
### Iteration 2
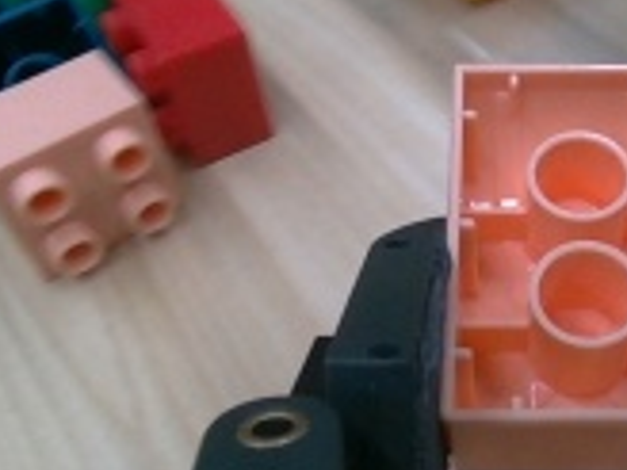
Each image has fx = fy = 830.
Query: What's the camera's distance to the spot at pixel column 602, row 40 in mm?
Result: 210 millimetres.
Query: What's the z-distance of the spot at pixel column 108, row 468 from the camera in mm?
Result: 158 millimetres.
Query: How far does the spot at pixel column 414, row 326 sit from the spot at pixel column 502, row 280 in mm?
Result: 27 millimetres.

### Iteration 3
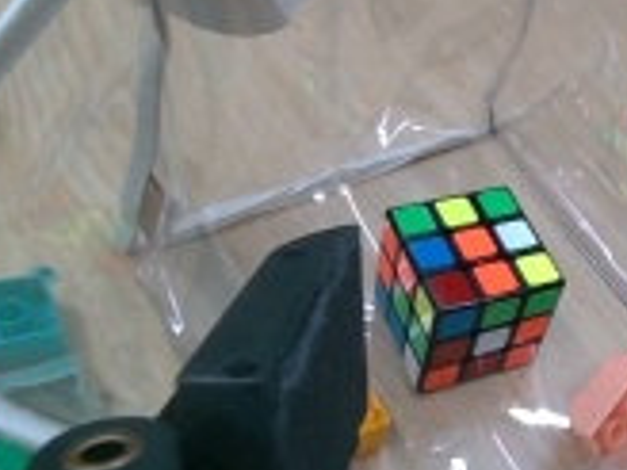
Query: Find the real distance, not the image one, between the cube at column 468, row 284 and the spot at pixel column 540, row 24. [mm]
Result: 202 millimetres.
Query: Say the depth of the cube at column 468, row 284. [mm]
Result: 309 millimetres.
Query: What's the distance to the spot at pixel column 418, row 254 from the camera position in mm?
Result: 319 millimetres.

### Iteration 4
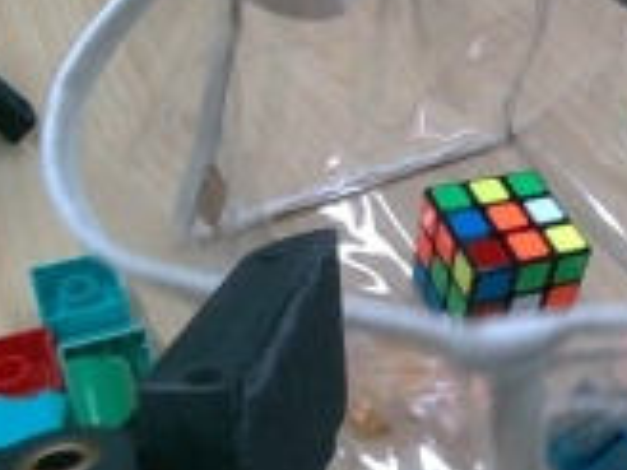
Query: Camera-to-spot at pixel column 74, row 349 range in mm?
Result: 337 millimetres.
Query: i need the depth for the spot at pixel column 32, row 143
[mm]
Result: 476 millimetres.

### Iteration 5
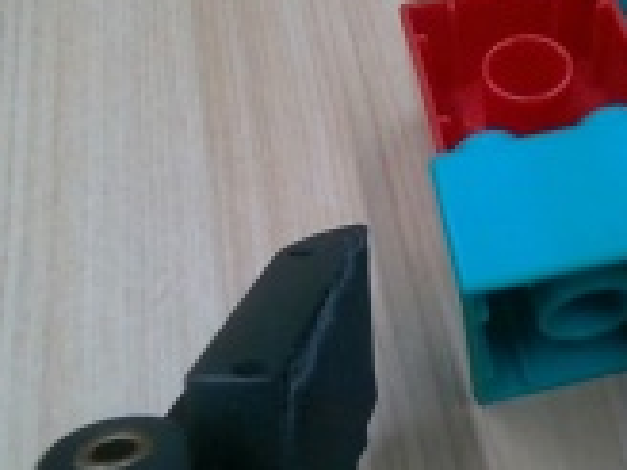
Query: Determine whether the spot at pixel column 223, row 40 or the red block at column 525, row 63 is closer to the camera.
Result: The red block at column 525, row 63.
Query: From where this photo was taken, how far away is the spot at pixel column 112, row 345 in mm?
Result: 130 millimetres.
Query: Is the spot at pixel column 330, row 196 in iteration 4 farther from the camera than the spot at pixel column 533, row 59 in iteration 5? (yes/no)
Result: Yes.
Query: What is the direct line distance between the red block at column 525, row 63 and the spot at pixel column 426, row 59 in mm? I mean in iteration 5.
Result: 14 millimetres.

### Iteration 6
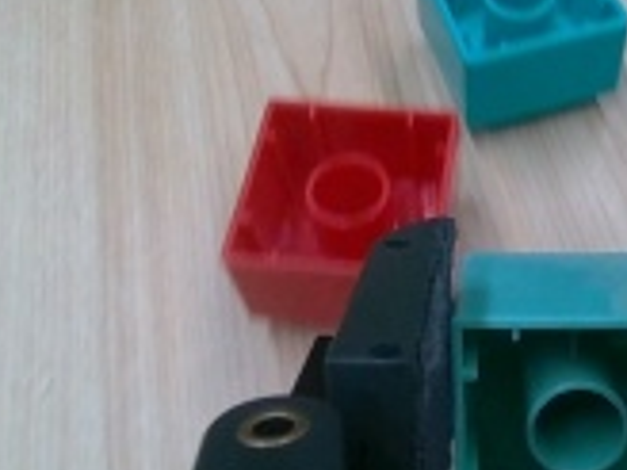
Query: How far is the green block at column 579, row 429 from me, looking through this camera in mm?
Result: 84 millimetres.
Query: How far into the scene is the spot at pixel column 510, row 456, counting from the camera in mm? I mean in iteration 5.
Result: 107 millimetres.
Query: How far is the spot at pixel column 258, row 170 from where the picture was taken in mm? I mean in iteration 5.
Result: 142 millimetres.
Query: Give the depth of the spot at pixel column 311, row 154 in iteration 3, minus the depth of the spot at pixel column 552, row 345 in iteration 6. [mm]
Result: 350 millimetres.
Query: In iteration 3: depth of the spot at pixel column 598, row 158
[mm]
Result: 438 millimetres.
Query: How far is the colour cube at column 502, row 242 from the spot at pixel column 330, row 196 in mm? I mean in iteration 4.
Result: 125 millimetres.
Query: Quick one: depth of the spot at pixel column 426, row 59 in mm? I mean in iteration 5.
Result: 119 millimetres.
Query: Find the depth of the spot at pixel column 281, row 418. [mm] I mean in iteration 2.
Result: 72 millimetres.
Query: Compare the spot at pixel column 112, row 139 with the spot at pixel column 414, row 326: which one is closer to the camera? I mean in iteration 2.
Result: The spot at pixel column 414, row 326.
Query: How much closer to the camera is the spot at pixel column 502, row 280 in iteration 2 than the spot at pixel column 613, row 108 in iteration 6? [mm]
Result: 57 millimetres.
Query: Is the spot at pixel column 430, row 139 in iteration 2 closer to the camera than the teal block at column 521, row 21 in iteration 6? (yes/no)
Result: No.
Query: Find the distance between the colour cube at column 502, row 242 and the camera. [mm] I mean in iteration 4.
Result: 338 millimetres.
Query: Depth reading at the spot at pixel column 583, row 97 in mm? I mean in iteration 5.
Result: 113 millimetres.
